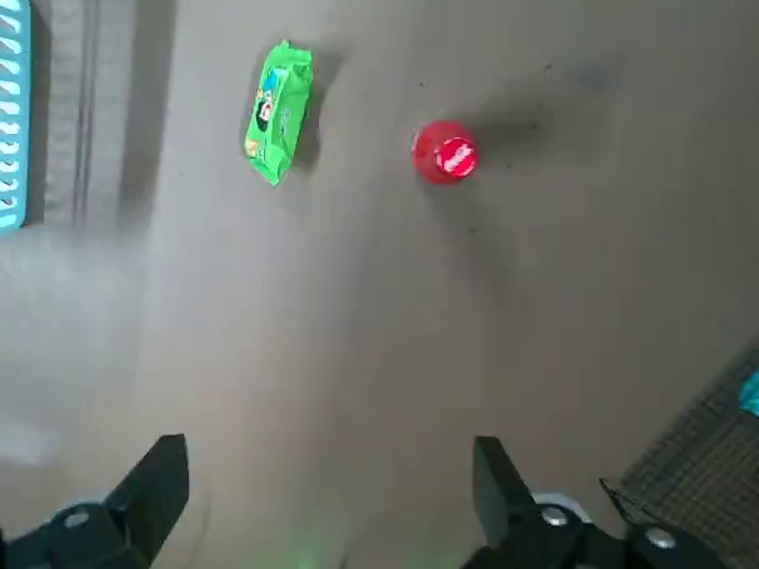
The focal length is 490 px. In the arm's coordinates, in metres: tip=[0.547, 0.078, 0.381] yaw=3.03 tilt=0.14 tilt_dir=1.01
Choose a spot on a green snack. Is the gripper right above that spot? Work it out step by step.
Green snack: pixel (281, 96)
Where the gripper would land: (375, 237)
Gap right in the image: about -0.083 m
Gap up in the image: about 0.139 m
Image right, in the arm's axes = (cos(yaw), sin(yaw)) = (cos(3.03), sin(3.03)) = (-0.994, 0.111)
Image up, in the arm's axes = (-sin(yaw), cos(yaw)) = (-0.111, -0.994)
Move = gap right * image right + gap up * image up = -0.083 * (-0.994, 0.111) + 0.139 * (-0.111, -0.994) = (0.067, -0.147) m
Target = tip + move = (0.547, 0.078) + (0.067, -0.147) = (0.614, -0.069) m
Length of the move = sqrt(0.067^2 + (-0.147)^2) = 0.162 m
Lined up (within 0.02 m)? 0.162 >= 0.02, so no
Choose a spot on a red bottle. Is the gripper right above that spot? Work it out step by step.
Red bottle: pixel (443, 146)
Where the gripper would land: (375, 237)
Gap right in the image: about 0.051 m
Gap up in the image: about 0.091 m
Image right, in the arm's axes = (cos(yaw), sin(yaw)) = (cos(3.03), sin(3.03)) = (-0.994, 0.111)
Image up, in the arm's axes = (-sin(yaw), cos(yaw)) = (-0.111, -0.994)
Move = gap right * image right + gap up * image up = 0.051 * (-0.994, 0.111) + 0.091 * (-0.111, -0.994) = (-0.061, -0.085) m
Target = tip + move = (0.547, 0.078) + (-0.061, -0.085) = (0.486, -0.007) m
Length of the move = sqrt((-0.061)^2 + (-0.085)^2) = 0.105 m
Lined up (within 0.02 m)? 0.105 >= 0.02, so no
